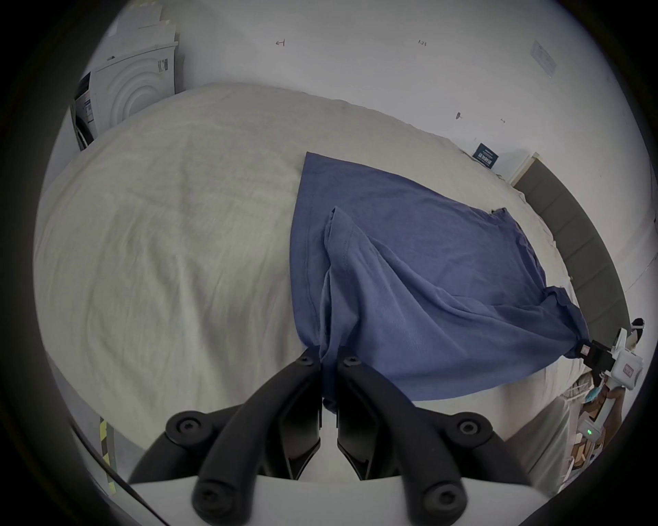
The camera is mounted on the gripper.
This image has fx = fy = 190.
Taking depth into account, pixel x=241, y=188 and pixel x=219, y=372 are 21 cm apart.
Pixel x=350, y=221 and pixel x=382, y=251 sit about 5 cm from each other.
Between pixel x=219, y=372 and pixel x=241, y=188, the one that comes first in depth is pixel x=219, y=372.
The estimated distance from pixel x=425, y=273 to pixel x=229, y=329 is 21 cm.
